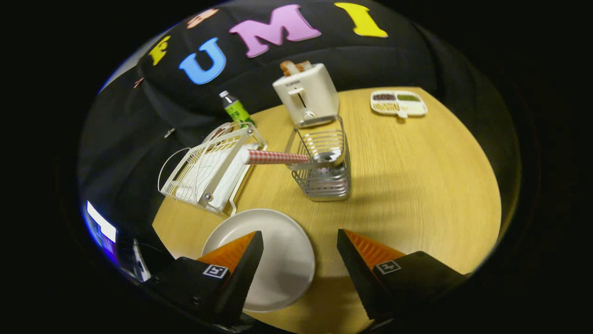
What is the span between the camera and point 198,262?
6.2 centimetres

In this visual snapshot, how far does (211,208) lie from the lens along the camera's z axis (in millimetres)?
251

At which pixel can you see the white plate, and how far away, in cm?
(278, 260), 18.0 cm

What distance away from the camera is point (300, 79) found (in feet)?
0.891

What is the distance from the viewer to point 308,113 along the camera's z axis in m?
0.341

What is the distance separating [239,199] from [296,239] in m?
0.175

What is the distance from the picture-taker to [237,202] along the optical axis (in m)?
0.301

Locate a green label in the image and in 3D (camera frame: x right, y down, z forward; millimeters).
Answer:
[236, 109], at (-219, -248, 439)

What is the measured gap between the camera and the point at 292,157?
16.8 cm

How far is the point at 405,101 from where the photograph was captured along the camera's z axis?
0.289 metres

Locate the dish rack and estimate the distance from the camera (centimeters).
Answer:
(208, 171), 45.0 centimeters

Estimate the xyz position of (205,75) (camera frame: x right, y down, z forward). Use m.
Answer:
(-0.487, -0.573, 0.498)

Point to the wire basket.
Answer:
(324, 171)

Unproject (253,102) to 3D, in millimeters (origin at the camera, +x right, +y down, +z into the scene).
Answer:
(-236, -402, 650)

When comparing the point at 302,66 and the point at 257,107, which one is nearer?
the point at 302,66

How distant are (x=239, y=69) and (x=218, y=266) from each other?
0.775m

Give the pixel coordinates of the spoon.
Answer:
(287, 157)

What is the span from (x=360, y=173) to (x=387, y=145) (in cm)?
9.2

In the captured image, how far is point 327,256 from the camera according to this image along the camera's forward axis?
162mm

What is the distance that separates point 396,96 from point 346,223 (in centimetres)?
42.0

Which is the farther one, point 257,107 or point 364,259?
point 257,107

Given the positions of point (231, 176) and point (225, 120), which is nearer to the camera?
point (231, 176)

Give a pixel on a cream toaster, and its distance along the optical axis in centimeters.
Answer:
(306, 95), 29.8 centimeters
